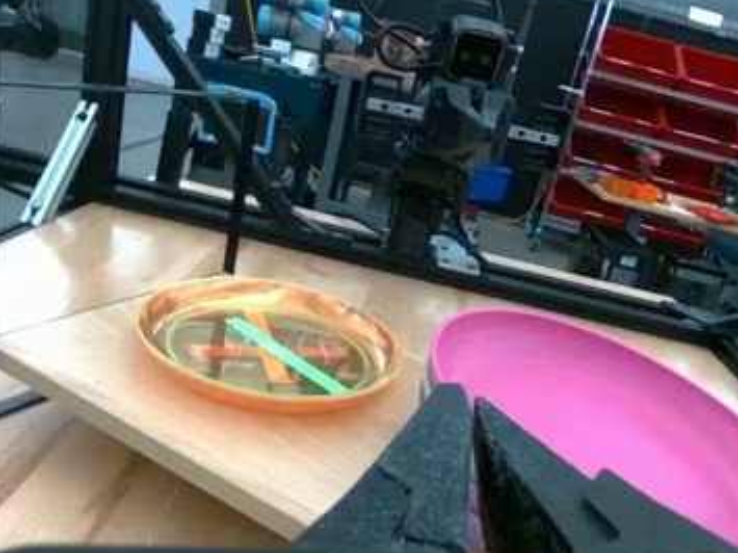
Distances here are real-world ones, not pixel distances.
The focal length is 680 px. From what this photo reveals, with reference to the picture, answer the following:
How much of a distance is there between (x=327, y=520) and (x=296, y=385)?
1.046 feet

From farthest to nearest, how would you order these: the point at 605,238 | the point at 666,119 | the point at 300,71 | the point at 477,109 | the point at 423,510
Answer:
the point at 666,119, the point at 605,238, the point at 300,71, the point at 477,109, the point at 423,510

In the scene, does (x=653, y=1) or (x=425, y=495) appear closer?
(x=425, y=495)

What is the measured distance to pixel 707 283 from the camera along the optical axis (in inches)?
110.10

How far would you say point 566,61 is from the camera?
3.639m

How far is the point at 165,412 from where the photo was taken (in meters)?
0.332

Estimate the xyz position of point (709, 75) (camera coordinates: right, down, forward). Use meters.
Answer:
(1.781, -1.046, 3.482)

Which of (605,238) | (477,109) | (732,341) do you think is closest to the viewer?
(477,109)

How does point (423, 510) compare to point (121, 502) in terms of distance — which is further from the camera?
point (121, 502)

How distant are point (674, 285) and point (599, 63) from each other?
4.486 ft

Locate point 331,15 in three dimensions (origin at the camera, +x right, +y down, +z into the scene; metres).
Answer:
(-0.129, -0.915, 2.406)

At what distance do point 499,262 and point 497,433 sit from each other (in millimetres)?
767

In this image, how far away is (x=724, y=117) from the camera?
3.492m

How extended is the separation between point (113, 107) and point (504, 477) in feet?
2.410

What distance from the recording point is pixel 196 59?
2.403 m

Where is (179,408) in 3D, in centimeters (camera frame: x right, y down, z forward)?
(-9.3, 6.5, 33.8)

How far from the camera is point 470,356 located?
35.9 cm

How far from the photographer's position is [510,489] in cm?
7.8

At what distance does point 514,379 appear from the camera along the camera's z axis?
374 millimetres

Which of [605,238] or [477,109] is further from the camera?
[605,238]

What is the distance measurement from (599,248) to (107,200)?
2.465 meters

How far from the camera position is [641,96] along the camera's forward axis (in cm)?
351.7

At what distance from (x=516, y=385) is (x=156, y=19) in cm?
53.3
